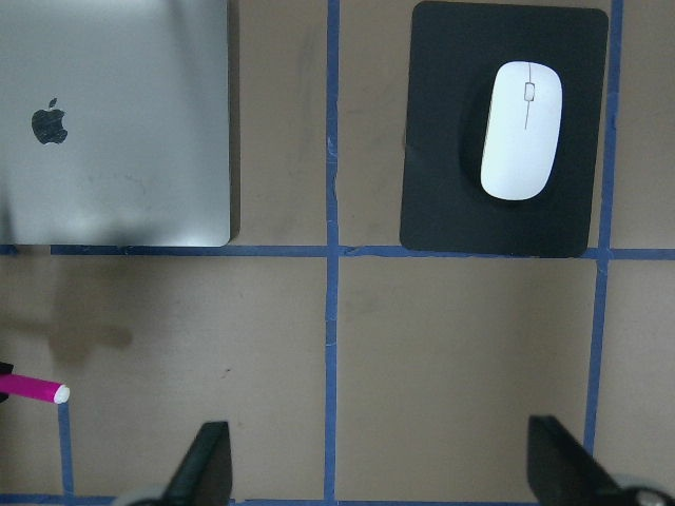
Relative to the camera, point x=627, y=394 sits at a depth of 0.446 metres.
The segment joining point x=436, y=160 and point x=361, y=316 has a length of 0.152 metres.
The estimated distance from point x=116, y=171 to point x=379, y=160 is 0.224 metres.
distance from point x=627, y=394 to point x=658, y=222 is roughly 0.158 metres
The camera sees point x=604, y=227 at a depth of 0.428 metres.
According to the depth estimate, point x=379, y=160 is 0.423 metres from the camera.
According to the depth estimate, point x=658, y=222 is 0.428 metres from the camera.
